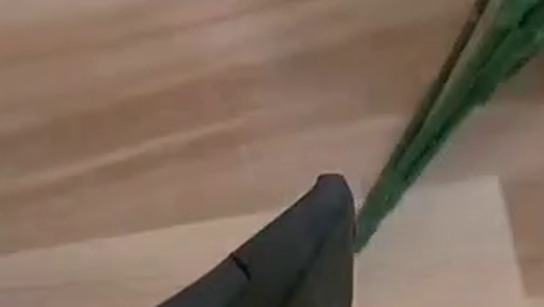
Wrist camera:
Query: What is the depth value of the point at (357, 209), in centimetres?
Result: 13.9 centimetres
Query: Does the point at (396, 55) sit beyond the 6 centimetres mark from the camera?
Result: yes
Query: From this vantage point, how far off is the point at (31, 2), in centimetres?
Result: 14.3 centimetres
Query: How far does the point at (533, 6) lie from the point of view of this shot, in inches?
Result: 4.1 inches
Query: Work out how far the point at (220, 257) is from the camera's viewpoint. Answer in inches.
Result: 6.3 inches
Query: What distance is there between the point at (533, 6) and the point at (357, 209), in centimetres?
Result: 5.9 centimetres
